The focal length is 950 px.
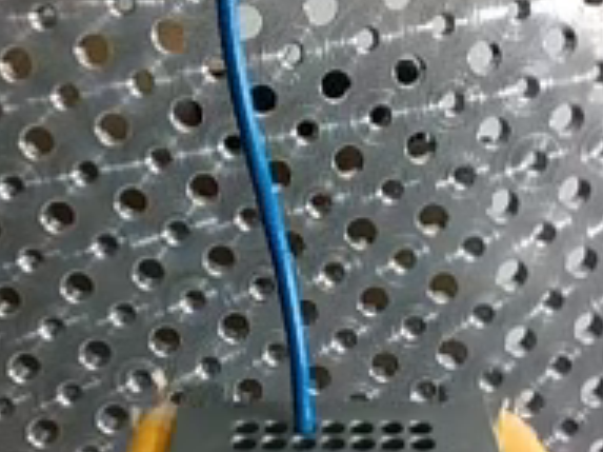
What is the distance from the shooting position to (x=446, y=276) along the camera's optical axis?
269 mm

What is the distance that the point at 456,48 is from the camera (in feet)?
0.836

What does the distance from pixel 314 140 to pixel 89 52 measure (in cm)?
6.2

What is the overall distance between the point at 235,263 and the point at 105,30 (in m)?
0.069

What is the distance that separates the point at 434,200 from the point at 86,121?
0.313ft

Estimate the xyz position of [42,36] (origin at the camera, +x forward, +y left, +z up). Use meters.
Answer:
(0.250, 0.066, 0.048)

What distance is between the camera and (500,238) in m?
0.265

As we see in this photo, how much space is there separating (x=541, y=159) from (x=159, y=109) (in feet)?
0.342

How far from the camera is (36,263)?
263 millimetres

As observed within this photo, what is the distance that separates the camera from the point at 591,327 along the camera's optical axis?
0.902 feet

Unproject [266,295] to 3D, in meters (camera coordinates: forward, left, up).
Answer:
(0.267, 0.010, -0.020)

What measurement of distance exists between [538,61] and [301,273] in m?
0.085

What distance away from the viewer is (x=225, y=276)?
26.4cm

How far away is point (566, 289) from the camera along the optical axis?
0.269 meters

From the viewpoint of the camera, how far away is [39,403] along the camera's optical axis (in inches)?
10.61

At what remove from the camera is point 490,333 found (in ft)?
0.887

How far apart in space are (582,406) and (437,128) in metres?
0.093

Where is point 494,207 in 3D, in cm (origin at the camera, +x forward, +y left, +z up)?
(26.5, -5.4, 0.5)
